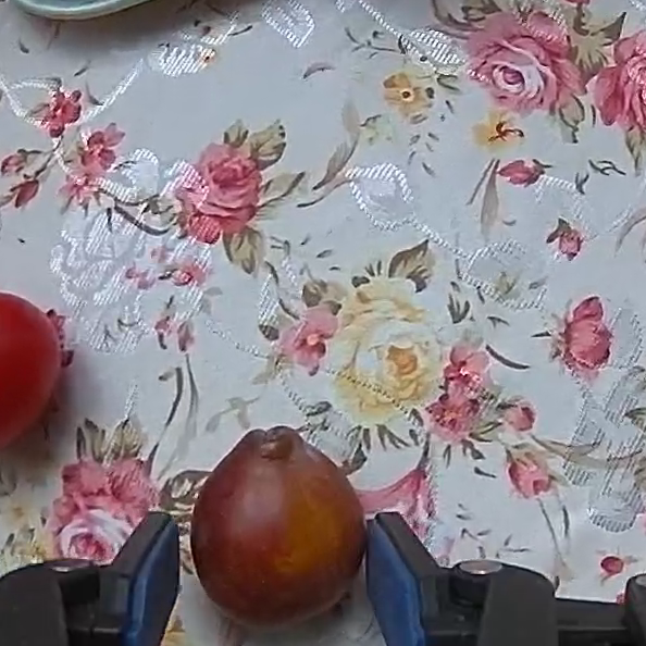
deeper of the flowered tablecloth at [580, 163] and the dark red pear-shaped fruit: flowered tablecloth
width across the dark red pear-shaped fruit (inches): 1.4
